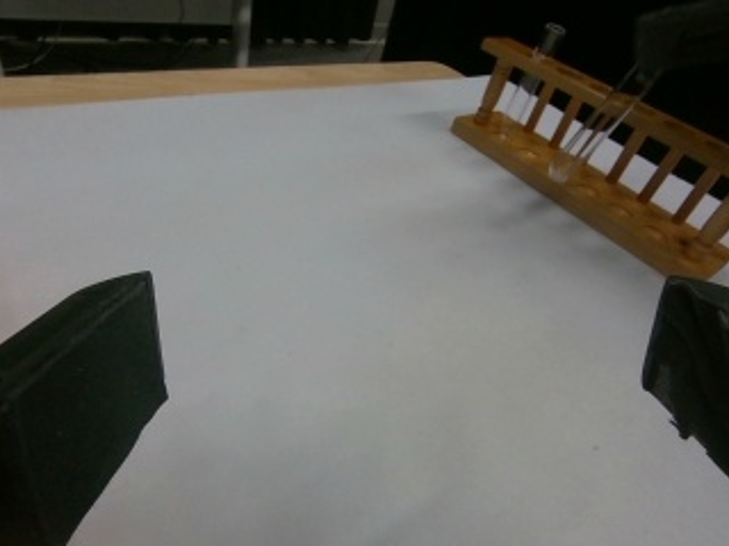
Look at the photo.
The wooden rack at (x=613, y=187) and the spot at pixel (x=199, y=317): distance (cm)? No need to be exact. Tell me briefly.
About 35 centimeters apart.

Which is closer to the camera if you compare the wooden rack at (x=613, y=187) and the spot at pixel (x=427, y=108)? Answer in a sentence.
I'd say the wooden rack at (x=613, y=187).

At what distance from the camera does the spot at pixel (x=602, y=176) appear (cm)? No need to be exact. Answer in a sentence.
The depth is 43 centimeters.

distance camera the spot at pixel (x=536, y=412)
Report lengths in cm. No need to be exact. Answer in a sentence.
Its depth is about 23 centimeters.

